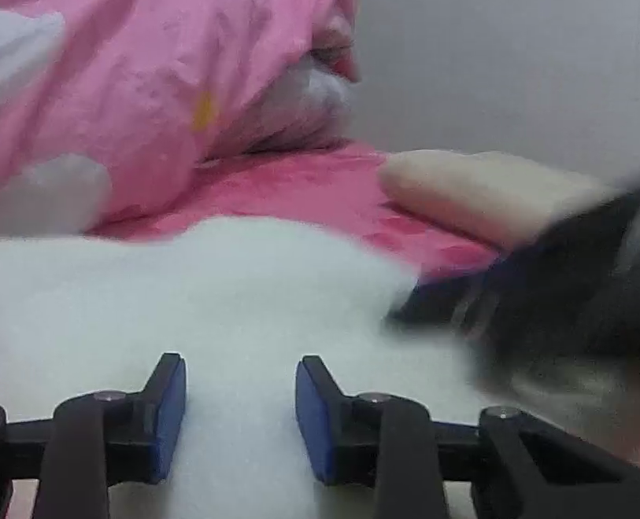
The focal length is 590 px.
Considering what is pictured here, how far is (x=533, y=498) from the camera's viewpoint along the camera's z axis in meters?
0.070

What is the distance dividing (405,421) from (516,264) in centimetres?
7.9

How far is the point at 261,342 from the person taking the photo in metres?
0.172

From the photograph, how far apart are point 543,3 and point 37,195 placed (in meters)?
1.440

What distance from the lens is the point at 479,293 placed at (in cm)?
17.0

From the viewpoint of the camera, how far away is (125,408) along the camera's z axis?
0.100 meters

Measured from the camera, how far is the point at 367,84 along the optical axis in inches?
76.87

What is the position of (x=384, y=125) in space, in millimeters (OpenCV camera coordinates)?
(222, -446, 1935)

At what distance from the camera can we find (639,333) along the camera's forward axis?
122mm

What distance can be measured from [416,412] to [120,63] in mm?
442

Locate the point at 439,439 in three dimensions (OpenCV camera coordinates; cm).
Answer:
(2.2, 3.2, 9.9)

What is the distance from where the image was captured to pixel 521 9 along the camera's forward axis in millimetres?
1442

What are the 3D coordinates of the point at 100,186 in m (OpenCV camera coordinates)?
(-0.166, -0.055, 0.423)

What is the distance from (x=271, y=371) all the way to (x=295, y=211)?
16.86 inches

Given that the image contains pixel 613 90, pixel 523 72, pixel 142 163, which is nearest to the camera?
pixel 142 163

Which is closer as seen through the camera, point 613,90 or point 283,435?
point 283,435

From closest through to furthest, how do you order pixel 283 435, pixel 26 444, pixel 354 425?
1. pixel 26 444
2. pixel 354 425
3. pixel 283 435

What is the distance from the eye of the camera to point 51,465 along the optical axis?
0.244 feet

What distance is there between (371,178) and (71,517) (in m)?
0.694

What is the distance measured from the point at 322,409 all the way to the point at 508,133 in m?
1.596

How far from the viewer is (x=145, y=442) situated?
94 millimetres

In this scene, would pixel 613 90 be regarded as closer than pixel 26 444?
No

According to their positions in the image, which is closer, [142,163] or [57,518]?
[57,518]
